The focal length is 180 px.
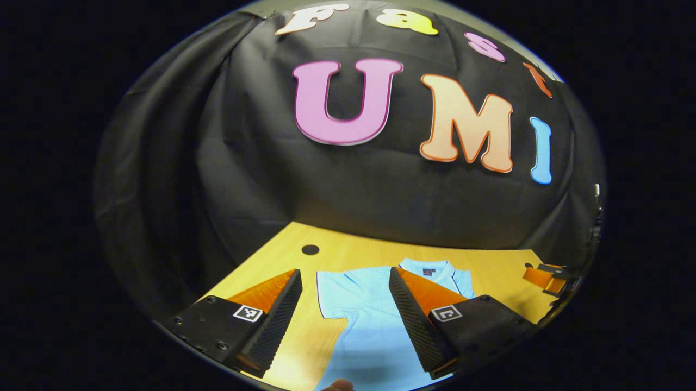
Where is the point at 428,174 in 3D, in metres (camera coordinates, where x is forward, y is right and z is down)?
(0.416, 0.213, -0.074)

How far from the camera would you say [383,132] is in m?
0.39

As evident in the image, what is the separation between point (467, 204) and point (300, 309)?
0.52 m

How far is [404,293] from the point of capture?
9.8 centimetres

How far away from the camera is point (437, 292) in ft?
0.30

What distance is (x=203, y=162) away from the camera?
484mm

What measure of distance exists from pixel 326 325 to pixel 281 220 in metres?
0.45

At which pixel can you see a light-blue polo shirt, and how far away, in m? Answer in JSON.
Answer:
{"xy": [364, 326], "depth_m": 0.236}

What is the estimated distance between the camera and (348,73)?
328 mm

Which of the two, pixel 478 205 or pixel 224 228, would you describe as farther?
pixel 224 228

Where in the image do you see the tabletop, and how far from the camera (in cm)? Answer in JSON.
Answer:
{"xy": [310, 250], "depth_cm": 47.2}

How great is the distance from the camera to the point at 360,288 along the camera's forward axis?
34.3 cm

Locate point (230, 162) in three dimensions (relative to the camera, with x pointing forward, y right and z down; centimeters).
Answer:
(49.1, -40.5, -14.3)

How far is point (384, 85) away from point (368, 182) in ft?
0.97

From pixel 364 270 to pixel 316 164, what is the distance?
13.48 inches

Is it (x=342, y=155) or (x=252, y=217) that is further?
(x=252, y=217)

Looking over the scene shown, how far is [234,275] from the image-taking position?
0.32 metres

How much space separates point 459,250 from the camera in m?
0.48

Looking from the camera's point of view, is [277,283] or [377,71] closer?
[277,283]

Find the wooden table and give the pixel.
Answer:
(489, 266)
